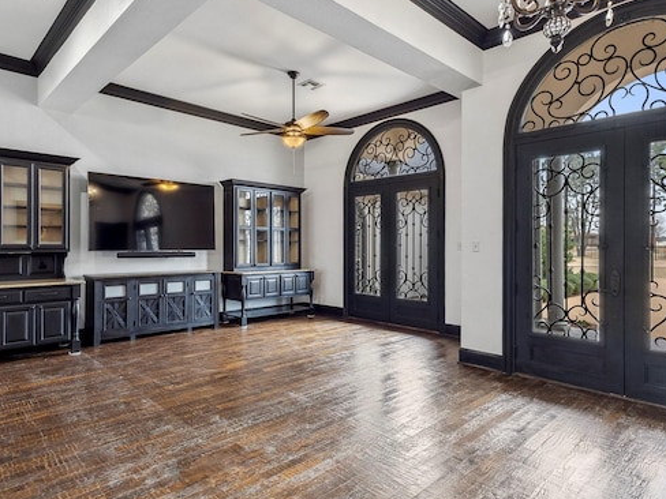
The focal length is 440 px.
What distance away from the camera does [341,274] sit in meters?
7.24

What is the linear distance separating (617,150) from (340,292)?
454 cm

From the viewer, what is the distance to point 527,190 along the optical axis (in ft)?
13.4

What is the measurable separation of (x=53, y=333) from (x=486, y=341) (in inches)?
177

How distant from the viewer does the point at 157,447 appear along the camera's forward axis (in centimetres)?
263

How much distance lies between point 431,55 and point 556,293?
2.34 meters

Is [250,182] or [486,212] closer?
[486,212]

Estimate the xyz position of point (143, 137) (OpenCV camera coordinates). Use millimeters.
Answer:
(-2593, -1544, 5877)

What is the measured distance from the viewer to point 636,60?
350cm

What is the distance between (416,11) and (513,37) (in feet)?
3.50

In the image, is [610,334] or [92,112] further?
[92,112]

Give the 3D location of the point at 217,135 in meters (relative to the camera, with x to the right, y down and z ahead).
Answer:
(-1.78, -1.76, 6.66)

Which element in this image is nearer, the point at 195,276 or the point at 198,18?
the point at 198,18

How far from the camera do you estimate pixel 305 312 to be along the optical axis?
7538 millimetres

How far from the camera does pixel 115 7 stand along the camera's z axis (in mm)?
3063

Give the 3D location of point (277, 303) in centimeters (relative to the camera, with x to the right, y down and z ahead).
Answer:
(-93, 90, 735)

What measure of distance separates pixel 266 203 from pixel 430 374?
3.88 metres

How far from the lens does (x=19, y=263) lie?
479 centimetres

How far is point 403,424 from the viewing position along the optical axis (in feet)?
9.95

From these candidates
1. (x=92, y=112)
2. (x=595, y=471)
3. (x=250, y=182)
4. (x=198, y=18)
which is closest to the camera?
(x=595, y=471)

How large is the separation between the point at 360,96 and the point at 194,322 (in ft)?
12.5

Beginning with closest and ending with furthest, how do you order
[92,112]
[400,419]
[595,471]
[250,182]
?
[595,471]
[400,419]
[92,112]
[250,182]

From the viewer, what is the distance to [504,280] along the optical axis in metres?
4.22
